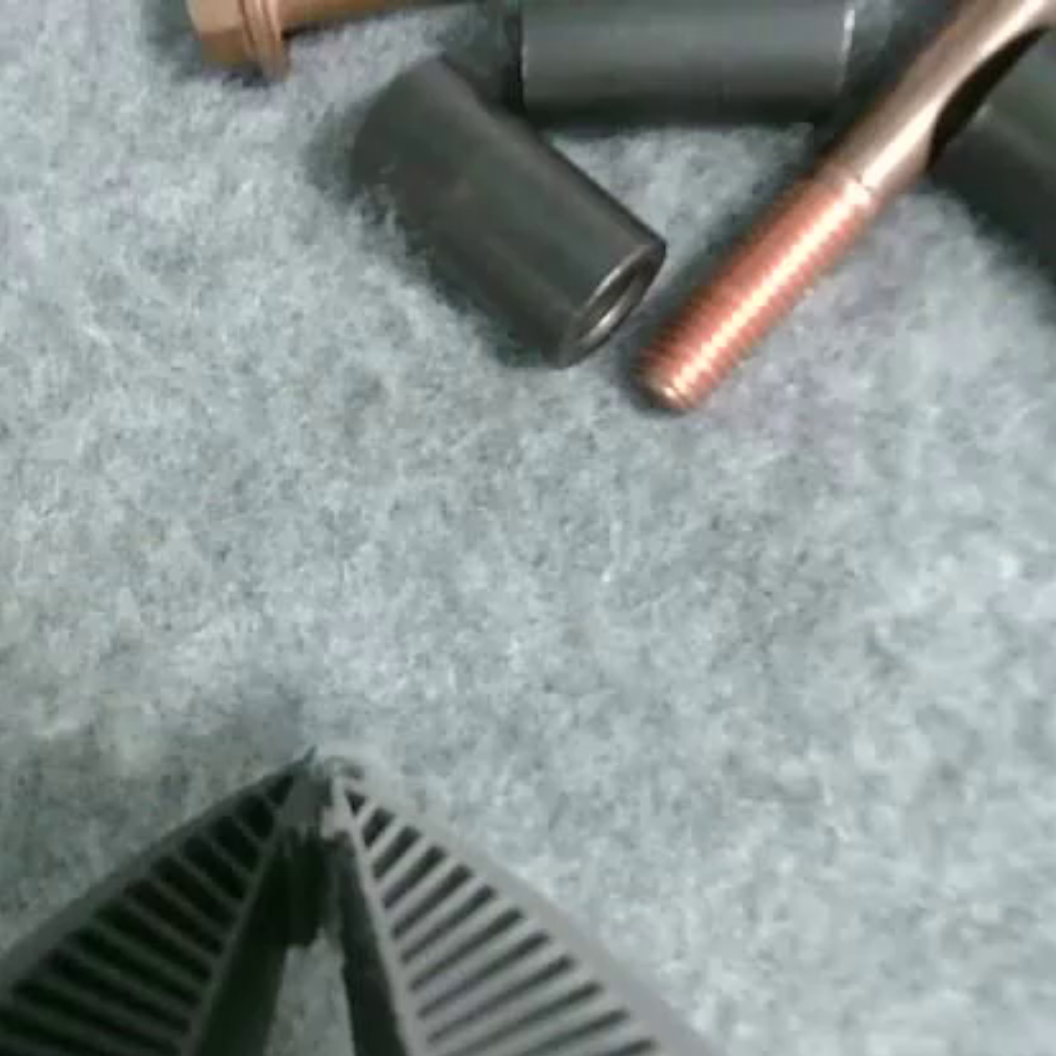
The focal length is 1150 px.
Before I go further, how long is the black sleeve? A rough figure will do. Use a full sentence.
The overall length of the black sleeve works out to 4 cm.
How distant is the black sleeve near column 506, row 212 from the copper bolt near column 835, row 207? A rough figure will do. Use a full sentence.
The distance separating the copper bolt and the black sleeve is roughly 3 cm.
